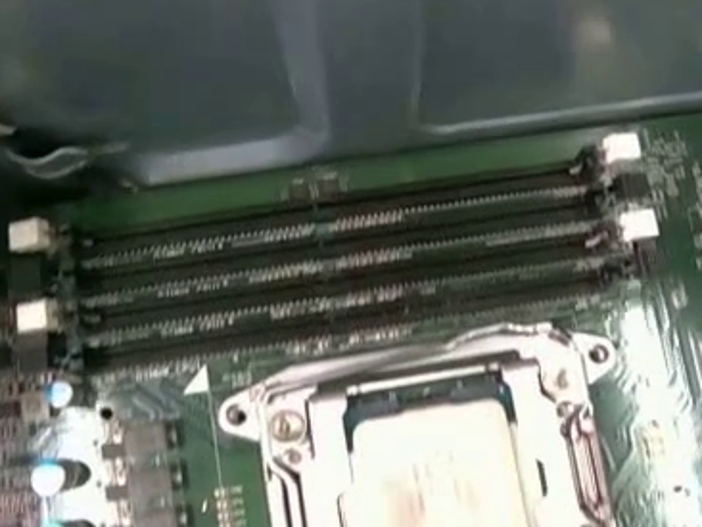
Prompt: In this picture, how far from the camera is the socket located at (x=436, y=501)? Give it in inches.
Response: Approximately 7.1 in.

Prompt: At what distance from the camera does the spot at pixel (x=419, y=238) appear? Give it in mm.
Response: Approximately 200 mm.

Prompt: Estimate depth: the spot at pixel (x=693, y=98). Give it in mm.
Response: Around 203 mm.

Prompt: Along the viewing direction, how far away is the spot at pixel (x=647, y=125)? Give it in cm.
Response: About 20.9 cm from the camera.

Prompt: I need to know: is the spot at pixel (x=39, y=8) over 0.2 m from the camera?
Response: no

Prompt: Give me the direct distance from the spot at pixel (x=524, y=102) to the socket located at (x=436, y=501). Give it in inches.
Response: Best guess: 4.0 in.

